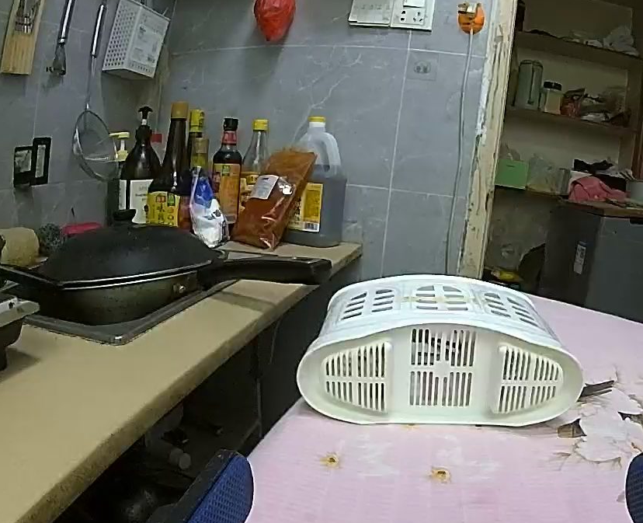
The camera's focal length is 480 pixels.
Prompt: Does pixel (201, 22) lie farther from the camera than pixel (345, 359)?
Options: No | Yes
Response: Yes

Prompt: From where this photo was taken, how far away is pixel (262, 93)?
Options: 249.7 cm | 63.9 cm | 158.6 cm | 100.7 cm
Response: 100.7 cm

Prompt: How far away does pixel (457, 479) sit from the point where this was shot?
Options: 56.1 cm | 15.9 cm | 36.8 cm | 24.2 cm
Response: 24.2 cm

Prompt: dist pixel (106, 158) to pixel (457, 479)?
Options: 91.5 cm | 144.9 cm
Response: 91.5 cm

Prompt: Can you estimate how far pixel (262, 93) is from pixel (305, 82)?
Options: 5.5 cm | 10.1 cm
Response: 10.1 cm

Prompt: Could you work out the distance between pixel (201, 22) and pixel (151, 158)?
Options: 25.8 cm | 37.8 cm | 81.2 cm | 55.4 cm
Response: 37.8 cm

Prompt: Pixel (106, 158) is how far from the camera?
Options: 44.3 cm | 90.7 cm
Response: 90.7 cm

